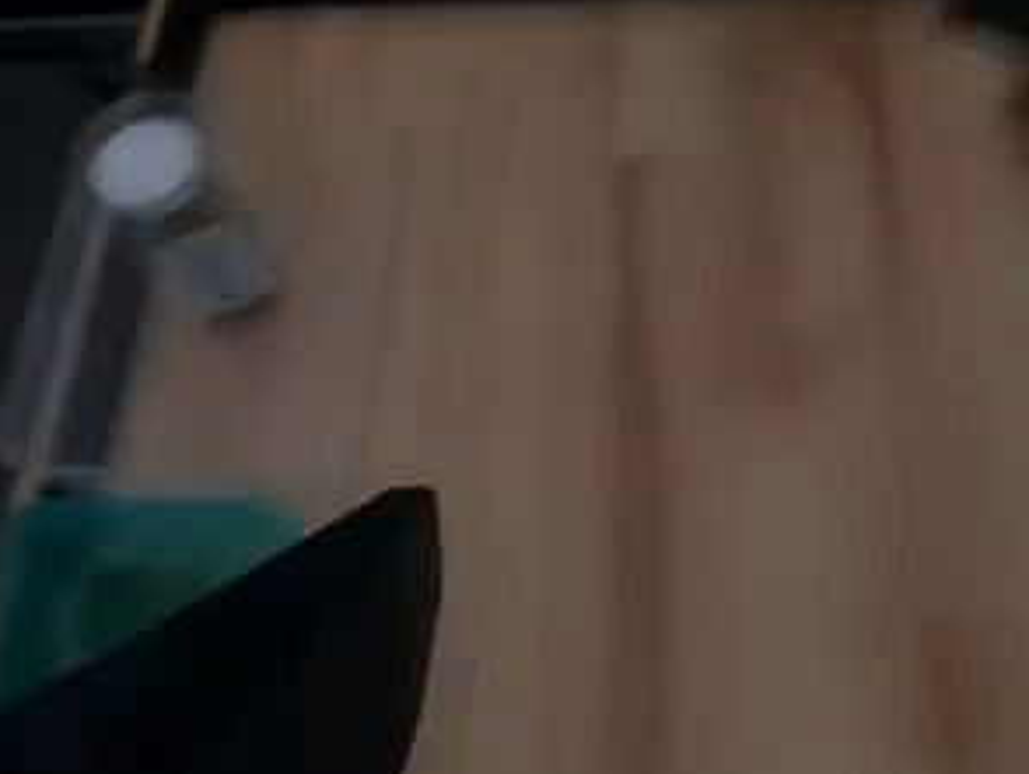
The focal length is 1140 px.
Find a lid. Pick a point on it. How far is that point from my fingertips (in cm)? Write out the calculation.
Where the fingertips would meet: at (753, 545), depth: about 11.0 cm
Lid: at (145, 166), depth: about 49.3 cm
Ahead = object depth - fingertip depth = 49.3 - 11.0 = 38.3 cm
Right of the fingertips: about -23.0 cm
Down from the fingertips: about -9.8 cm
Distance = sqrt(ahead^2 + right^2 + down^2) = sqrt(38.3^2 + (-23.0)^2 + (-9.8)^2) = 45.7 cm
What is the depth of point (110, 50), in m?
1.837
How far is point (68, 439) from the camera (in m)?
0.523
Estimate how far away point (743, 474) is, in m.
0.531
